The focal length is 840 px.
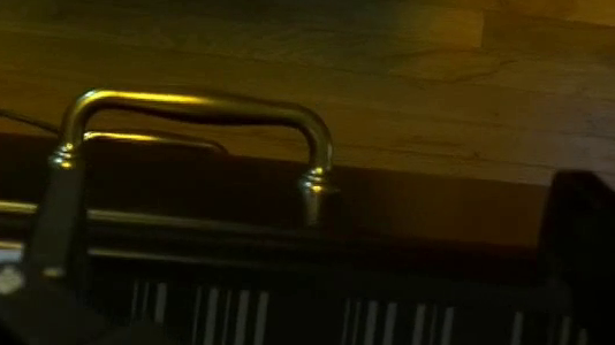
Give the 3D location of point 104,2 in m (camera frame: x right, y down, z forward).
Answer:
(-0.327, -0.275, 1.323)

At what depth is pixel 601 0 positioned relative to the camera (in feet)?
5.02

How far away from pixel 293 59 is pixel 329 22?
3.41 inches

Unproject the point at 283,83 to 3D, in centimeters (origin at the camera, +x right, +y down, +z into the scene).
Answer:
(-4.1, -14.8, 140.8)

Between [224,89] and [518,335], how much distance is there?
993 millimetres

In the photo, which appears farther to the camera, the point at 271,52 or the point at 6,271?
the point at 271,52

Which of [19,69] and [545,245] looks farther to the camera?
[19,69]

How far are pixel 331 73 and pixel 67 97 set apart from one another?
43.8cm

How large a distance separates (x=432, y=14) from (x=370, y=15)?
0.349ft

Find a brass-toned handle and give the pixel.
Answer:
(196, 105)

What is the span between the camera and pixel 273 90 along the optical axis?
4.614 feet

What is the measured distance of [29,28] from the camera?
129.9cm

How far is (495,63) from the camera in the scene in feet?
4.91

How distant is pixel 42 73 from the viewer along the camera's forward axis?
4.303ft

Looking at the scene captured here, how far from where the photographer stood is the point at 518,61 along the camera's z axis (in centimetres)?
150.6

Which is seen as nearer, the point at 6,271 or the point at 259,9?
the point at 6,271

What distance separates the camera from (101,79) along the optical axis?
133.6 cm

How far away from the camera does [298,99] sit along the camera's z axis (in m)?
1.42
